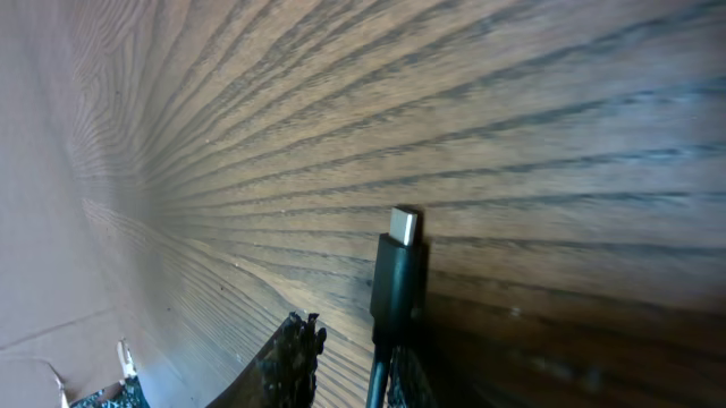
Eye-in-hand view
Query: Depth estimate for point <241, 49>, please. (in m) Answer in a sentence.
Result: The distance from the camera to point <241, 49> is 0.124 m.
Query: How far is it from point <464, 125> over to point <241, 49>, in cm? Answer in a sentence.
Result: The distance of point <464, 125> from point <241, 49> is about 8.8 cm.
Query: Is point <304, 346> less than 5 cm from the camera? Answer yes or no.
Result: no
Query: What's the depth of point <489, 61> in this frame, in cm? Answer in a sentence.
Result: The estimated depth of point <489, 61> from the camera is 6.5 cm.
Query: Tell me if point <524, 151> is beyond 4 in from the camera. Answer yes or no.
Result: no
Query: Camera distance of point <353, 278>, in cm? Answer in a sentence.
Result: The z-distance from the camera to point <353, 278> is 11.0 cm.
